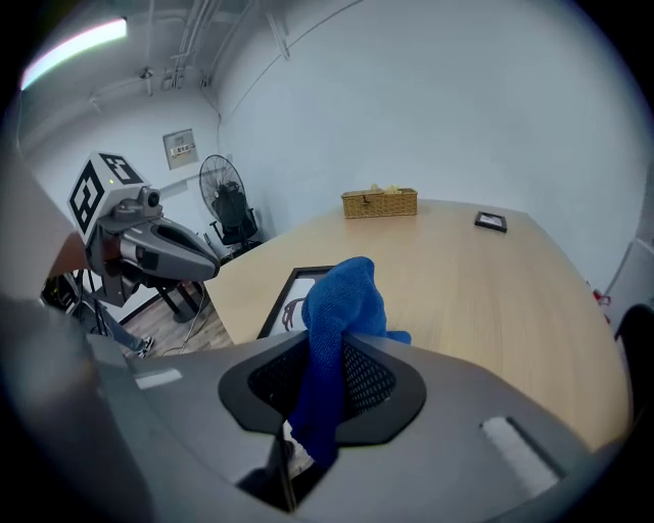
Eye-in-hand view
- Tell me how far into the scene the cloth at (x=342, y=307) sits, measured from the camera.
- about 102 millimetres
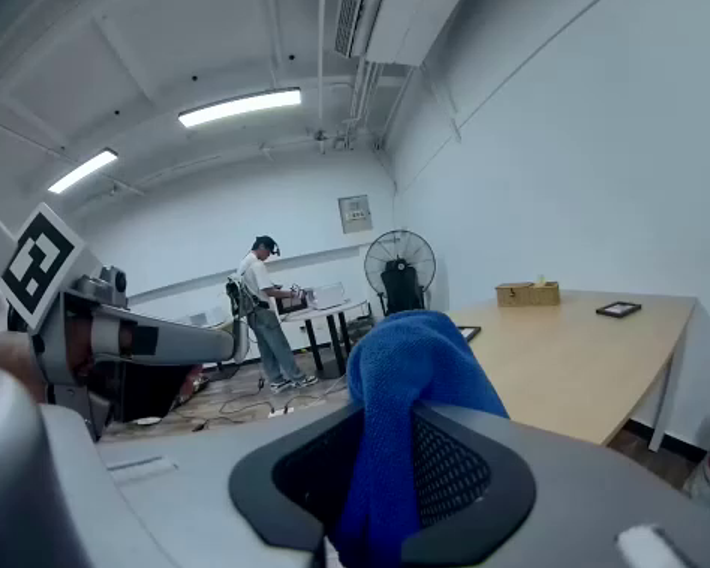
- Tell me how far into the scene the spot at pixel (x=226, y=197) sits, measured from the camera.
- about 3832 millimetres
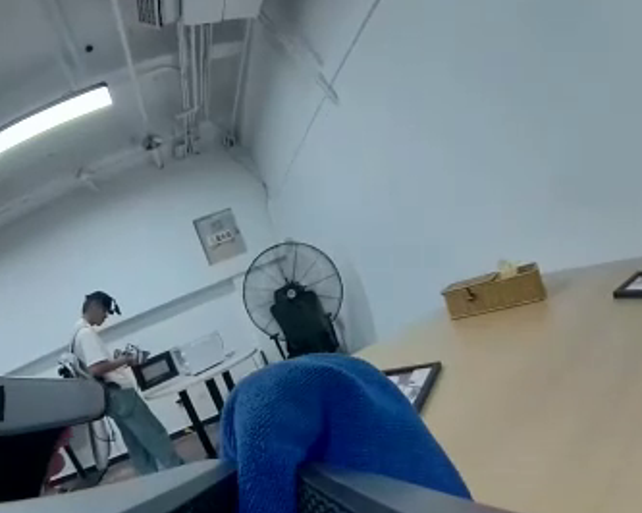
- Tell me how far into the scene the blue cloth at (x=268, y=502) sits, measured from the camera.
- about 78 millimetres
